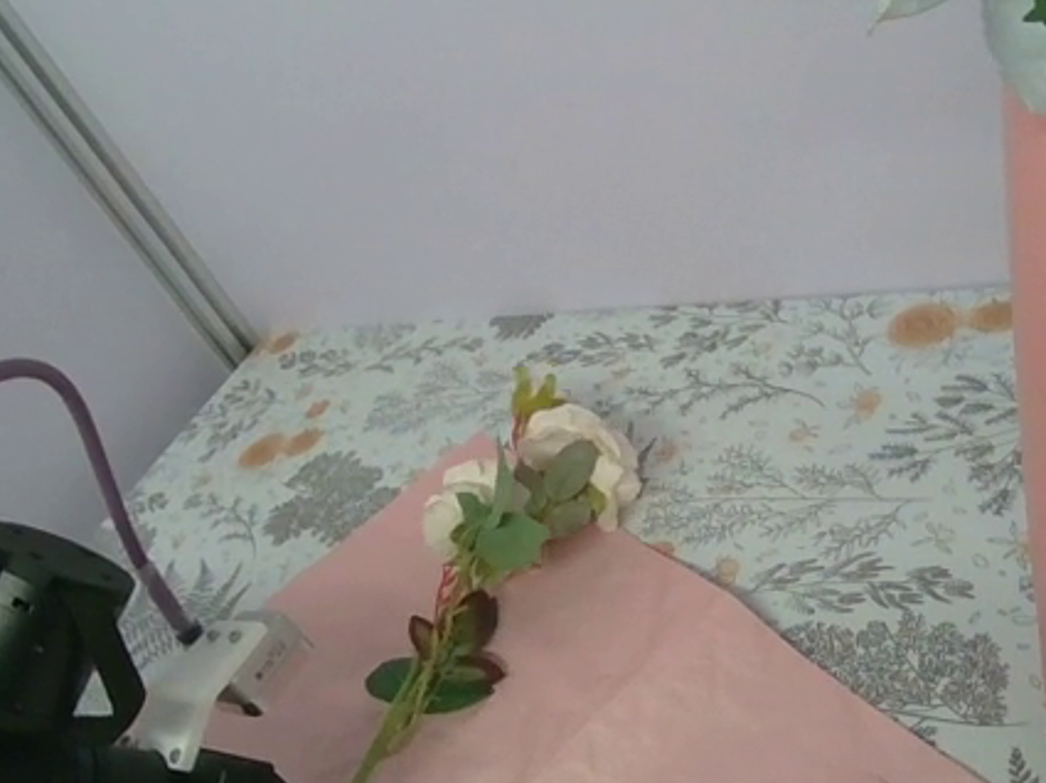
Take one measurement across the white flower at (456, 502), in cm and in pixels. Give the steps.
Real size: about 5.8 cm
Edge pixels: (428, 548), (483, 461)
Size in the image = sqrt((483 - 428)^2 + (548 - 461)^2) = 103 px
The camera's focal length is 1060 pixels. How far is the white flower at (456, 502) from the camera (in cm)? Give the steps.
Depth = focal length * real size / size in the image = 1060 * 5.8 / 103 = 59.7 cm
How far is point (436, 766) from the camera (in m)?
0.53
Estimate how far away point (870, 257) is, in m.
0.64
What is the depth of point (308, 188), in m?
0.80
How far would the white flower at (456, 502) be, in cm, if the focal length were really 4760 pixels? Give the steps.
Depth = focal length * real size / size in the image = 4760 * 5.8 / 103 = 268.0 cm
